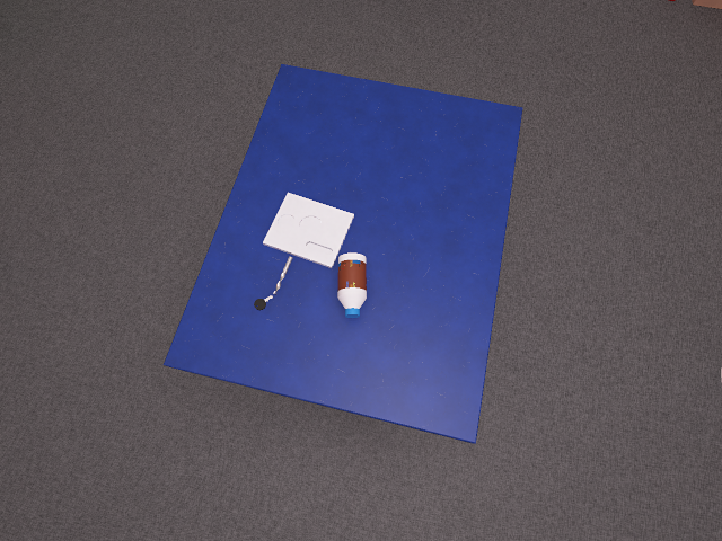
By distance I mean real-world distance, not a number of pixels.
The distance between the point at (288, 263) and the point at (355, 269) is 16 centimetres.
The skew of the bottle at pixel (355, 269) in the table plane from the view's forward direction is 1 degree.
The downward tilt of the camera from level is 69 degrees.
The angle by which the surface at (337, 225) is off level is 0 degrees.
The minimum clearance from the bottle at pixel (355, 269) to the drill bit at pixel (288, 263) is 10 centimetres.
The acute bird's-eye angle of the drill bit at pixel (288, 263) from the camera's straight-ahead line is 21 degrees.
